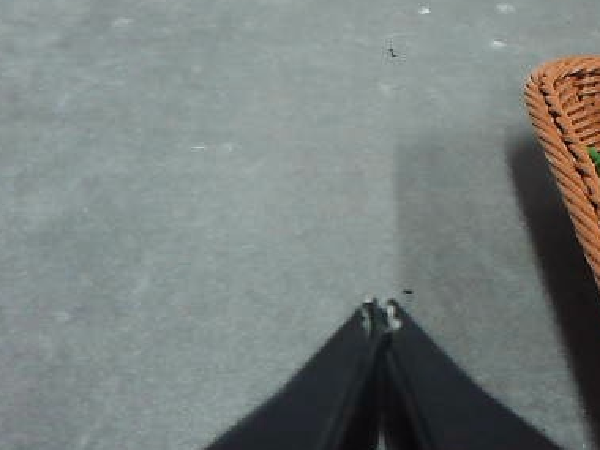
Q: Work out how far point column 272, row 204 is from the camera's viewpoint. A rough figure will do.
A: The depth is 0.36 m.
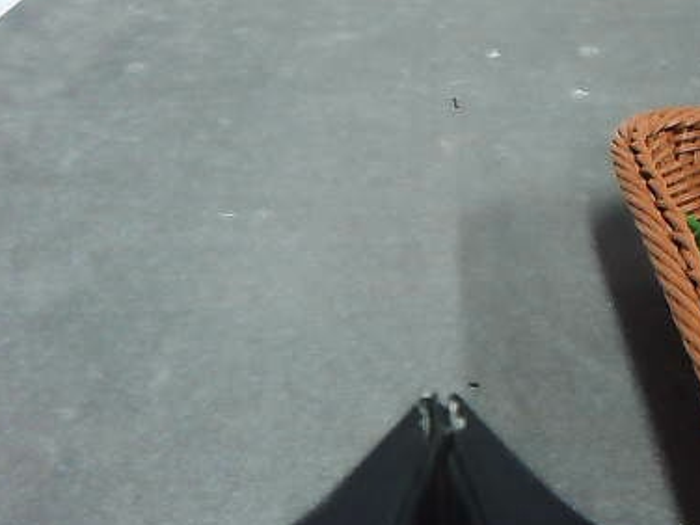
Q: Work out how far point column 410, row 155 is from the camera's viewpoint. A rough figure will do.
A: The depth is 0.44 m.
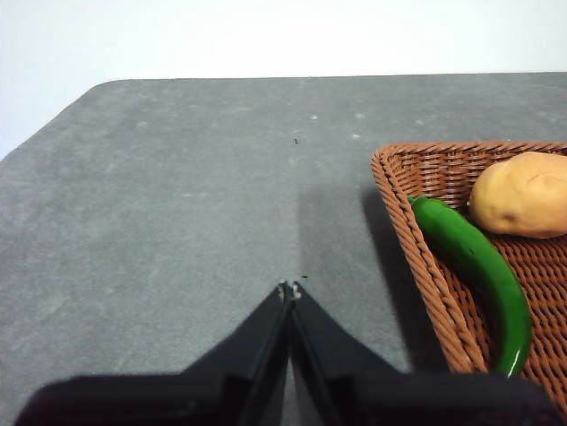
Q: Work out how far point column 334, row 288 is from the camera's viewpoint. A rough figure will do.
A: The depth is 0.29 m.
